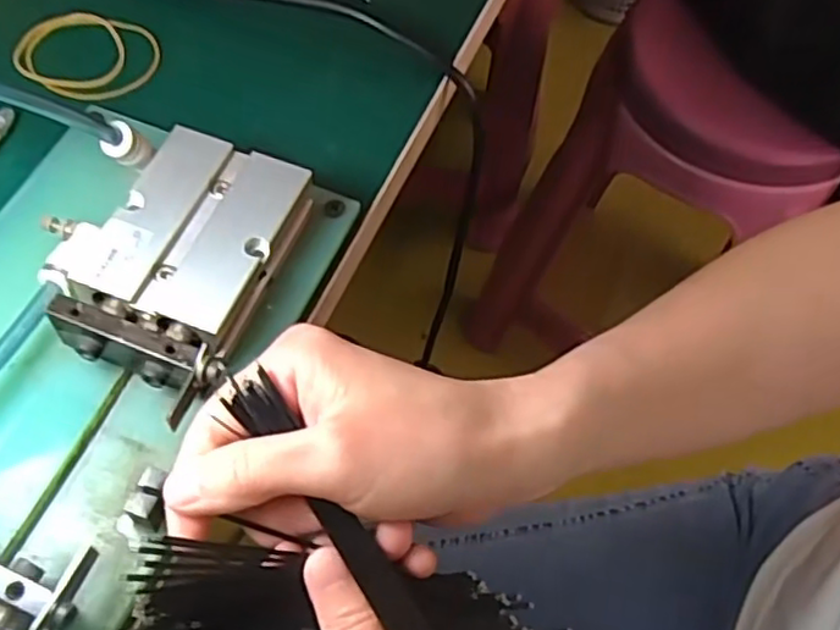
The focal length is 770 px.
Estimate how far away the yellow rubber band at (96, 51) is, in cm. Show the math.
Edges: (16, 41), (155, 76)
Real size ≈ 6.2 cm
Apparent size = sqrt((155 - 16)^2 + (76 - 41)^2) = 143 px
Distance = focal length * real size / apparent size = 770 * 6.2 / 143 = 33.4 cm
